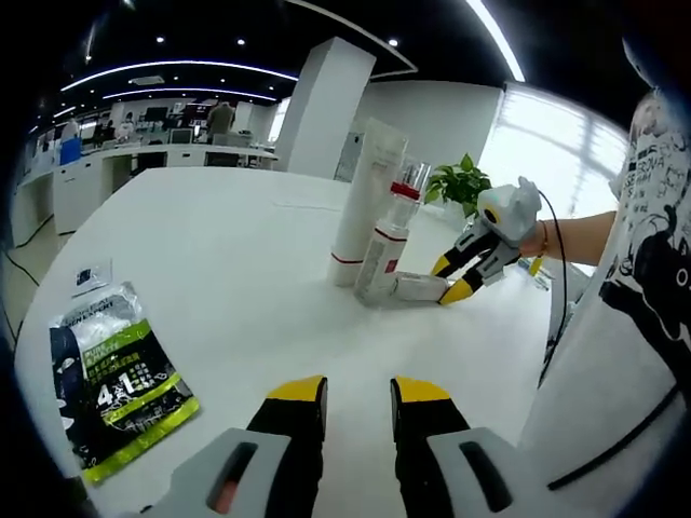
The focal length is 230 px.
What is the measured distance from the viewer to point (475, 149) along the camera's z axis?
198.3cm

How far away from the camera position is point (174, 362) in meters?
0.113

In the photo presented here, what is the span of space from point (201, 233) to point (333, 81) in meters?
2.766

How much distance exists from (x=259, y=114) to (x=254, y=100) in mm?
451

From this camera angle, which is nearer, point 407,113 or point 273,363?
point 273,363

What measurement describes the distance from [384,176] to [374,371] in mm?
187

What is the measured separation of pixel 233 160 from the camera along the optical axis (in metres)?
2.443

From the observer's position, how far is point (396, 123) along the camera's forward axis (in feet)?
8.633

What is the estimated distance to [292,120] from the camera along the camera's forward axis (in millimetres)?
2262

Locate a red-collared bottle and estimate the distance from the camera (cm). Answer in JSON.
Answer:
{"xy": [389, 243], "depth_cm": 21.5}

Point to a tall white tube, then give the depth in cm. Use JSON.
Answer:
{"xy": [366, 203], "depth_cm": 22.3}

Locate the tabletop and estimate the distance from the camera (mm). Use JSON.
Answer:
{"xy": [238, 270], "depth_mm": 232}

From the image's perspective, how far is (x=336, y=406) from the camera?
5.33 inches

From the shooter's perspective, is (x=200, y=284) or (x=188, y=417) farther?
(x=200, y=284)

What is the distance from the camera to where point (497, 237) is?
0.913ft

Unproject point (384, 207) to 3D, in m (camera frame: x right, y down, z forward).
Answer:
(0.032, -0.072, 0.243)

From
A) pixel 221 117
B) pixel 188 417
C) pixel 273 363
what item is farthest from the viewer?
pixel 221 117

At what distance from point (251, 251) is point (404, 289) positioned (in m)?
0.200

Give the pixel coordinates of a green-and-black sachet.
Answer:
[127,395]

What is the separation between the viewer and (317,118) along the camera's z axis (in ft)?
7.168

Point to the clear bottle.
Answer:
(421, 286)

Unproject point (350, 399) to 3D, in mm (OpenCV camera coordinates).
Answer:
(-4, 89, 143)
